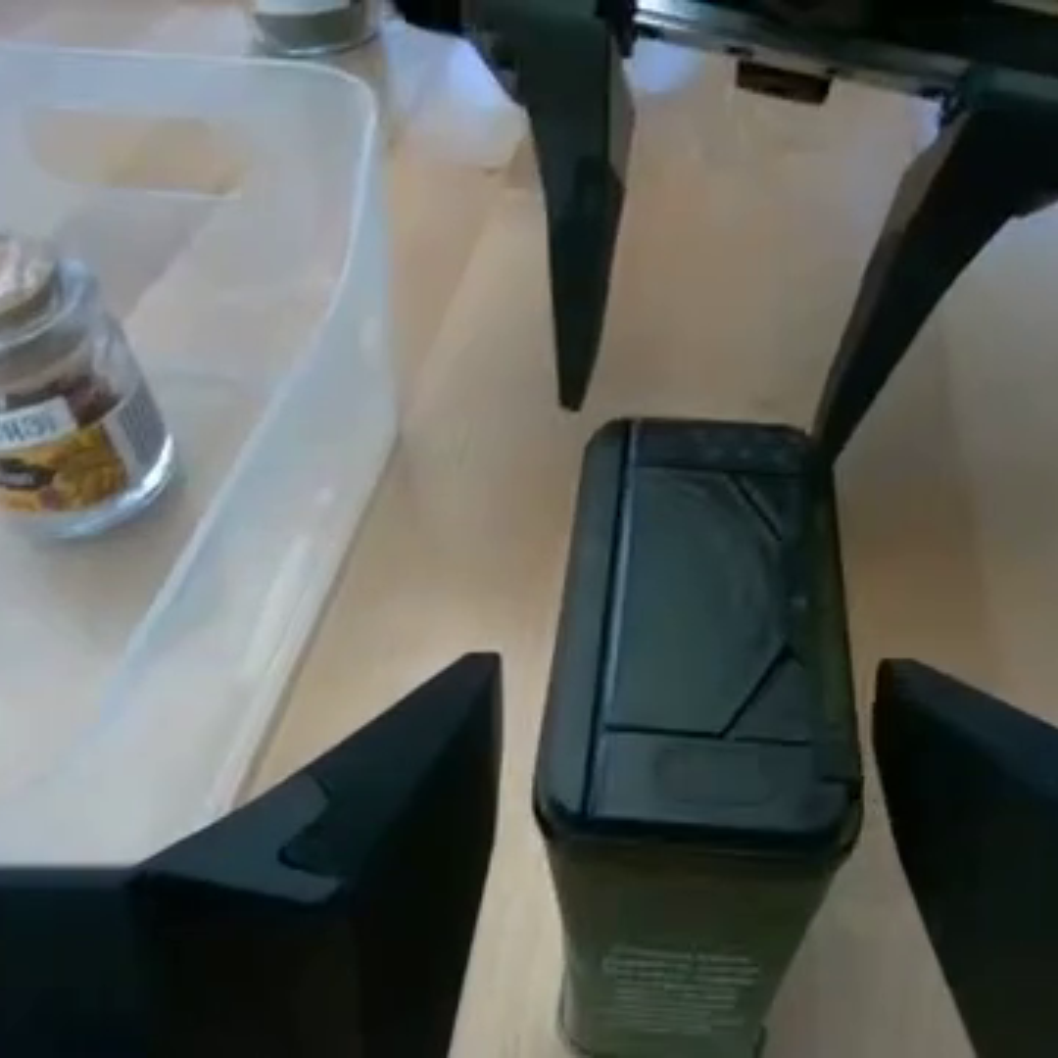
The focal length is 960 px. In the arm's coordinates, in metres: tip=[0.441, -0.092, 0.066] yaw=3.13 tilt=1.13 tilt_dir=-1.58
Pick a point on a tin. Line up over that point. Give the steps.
Tin: pixel (697, 665)
Going straight down, the gripper lands at: (666, 704)
Gap right in the image: about 0.002 m
Gap up in the image: about -0.005 m, ignoring height (the point only appears above the landing spot because of the viewpoint)
Image right, in the arm's axes = (cos(yaw), sin(yaw)) = (cos(3.13), sin(3.13)) = (-1.000, 0.012)
Image up, in the arm's axes = (-sin(yaw), cos(yaw)) = (-0.012, -1.000)
Move = gap right * image right + gap up * image up = 0.002 * (-1.000, 0.012) + (-0.005) * (-0.012, -1.000) = (-0.002, 0.005) m
Goal = tip + move = (0.441, -0.092) + (-0.002, 0.005) = (0.439, -0.087) m
Length of the move = sqrt((-0.002)^2 + 0.005^2) = 0.005 m
Lined up before moving (within 0.02 m)? 0.005 < 0.02, so yes
